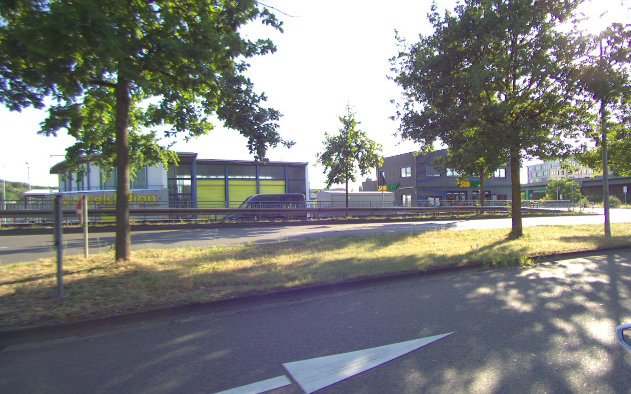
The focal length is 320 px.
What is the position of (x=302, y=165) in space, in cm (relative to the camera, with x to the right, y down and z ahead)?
(-171, -352, 3558)

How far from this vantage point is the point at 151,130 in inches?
583

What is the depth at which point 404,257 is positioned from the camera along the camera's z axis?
6930 mm

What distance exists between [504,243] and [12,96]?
11528 mm

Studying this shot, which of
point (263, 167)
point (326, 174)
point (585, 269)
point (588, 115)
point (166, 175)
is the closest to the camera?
point (585, 269)

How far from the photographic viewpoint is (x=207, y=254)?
733 centimetres

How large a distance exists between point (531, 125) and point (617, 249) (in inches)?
171

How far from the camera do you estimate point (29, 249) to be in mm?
8404

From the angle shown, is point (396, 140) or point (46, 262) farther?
point (396, 140)

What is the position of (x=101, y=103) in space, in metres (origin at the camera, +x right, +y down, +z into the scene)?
(-4.40, -1.87, 6.58)

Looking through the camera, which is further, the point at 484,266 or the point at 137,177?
the point at 137,177

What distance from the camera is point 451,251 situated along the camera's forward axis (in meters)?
7.75

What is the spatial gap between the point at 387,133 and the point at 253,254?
7061 millimetres

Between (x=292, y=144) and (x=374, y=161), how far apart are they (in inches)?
604

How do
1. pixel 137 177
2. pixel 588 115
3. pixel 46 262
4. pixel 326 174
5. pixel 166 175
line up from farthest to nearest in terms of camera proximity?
1. pixel 166 175
2. pixel 137 177
3. pixel 326 174
4. pixel 588 115
5. pixel 46 262

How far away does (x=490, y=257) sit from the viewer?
710 centimetres

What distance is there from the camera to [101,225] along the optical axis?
1324 centimetres

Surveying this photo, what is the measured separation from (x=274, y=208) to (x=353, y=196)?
9078 mm

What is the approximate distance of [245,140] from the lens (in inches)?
240

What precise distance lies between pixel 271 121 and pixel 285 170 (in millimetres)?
28005

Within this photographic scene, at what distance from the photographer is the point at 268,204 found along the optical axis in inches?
834

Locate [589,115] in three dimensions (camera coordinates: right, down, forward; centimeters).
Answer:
(970, -290, 1157)

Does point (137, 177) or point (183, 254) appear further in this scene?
point (137, 177)
